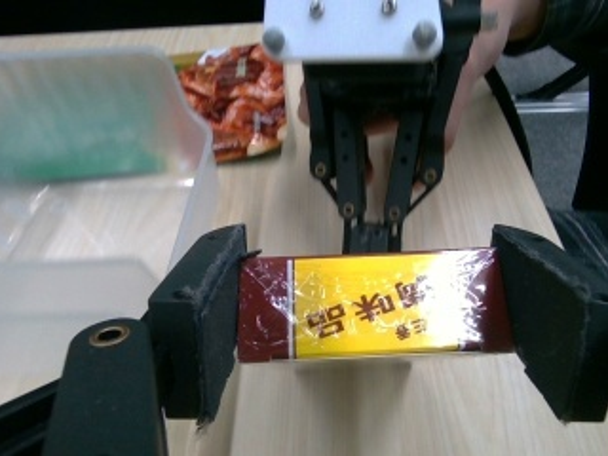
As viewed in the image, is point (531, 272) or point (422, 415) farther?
point (422, 415)

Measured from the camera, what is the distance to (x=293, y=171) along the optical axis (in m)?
0.28

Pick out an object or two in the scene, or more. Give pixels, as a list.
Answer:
- box (371,304)

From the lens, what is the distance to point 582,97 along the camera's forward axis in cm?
126.9

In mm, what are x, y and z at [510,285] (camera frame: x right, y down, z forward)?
(43, 12, 83)

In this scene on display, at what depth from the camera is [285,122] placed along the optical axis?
0.32 metres

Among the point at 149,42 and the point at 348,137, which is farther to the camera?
the point at 149,42

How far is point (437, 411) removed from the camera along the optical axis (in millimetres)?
180

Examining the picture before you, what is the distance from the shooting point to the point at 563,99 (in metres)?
1.27

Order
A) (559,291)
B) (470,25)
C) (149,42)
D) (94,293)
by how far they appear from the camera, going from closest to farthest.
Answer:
(559,291)
(470,25)
(94,293)
(149,42)

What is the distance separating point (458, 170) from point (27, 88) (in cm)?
27.0

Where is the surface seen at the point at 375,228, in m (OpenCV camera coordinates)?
(0.032, 0.000, 0.185)

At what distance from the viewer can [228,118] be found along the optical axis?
0.32 m

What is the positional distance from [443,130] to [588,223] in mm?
177

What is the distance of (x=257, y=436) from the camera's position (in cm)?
18.2

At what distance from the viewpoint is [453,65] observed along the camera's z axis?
0.16 m

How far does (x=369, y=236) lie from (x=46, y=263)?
0.13m

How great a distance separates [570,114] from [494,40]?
50.68 inches
